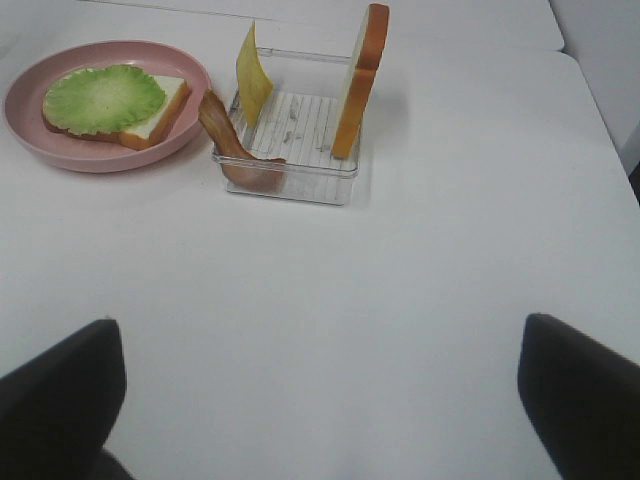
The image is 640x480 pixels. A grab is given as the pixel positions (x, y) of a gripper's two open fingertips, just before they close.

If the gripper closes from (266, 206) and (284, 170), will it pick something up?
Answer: Yes

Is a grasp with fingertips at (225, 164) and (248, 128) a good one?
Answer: No

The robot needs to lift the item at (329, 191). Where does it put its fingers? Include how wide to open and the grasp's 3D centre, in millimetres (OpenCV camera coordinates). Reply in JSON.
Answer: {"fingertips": [[187, 128], [262, 142]], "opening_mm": 71, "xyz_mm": [-86, -78, 456]}

